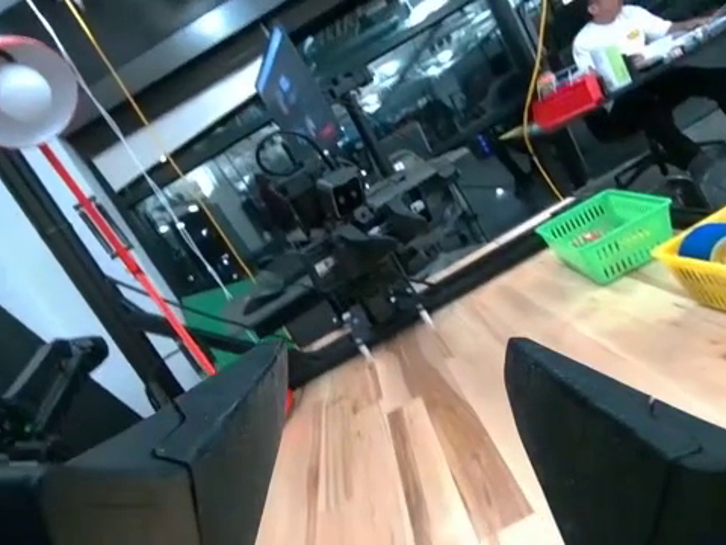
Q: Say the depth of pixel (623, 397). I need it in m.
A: 0.08
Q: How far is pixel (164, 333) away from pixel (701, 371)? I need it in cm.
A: 67
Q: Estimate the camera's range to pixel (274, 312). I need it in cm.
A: 116
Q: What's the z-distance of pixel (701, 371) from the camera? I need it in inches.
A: 14
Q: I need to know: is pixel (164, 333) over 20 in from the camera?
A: yes
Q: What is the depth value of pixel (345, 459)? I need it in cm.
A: 51
